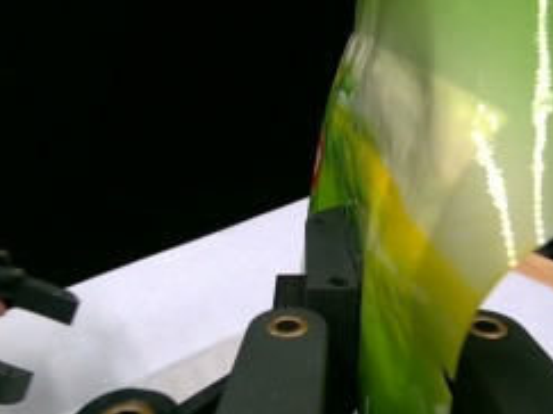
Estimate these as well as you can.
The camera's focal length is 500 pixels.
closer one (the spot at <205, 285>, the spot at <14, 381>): spot at <14, 381>
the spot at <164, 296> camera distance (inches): 20
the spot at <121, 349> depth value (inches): 17
